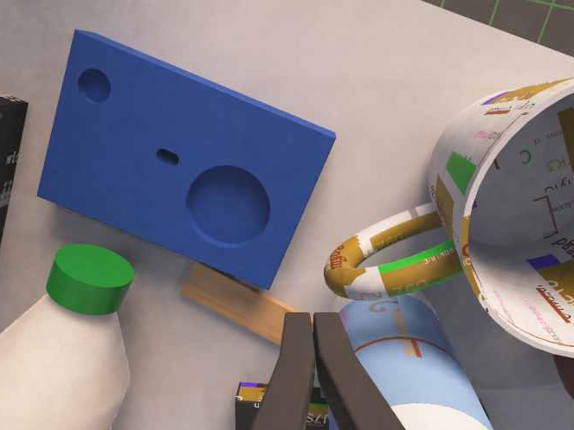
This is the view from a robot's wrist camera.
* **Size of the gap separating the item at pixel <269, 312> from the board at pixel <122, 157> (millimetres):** 6 millimetres
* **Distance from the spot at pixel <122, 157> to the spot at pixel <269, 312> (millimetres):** 91 millimetres
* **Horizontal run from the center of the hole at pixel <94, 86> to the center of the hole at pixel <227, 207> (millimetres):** 66 millimetres
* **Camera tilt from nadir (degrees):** 16°
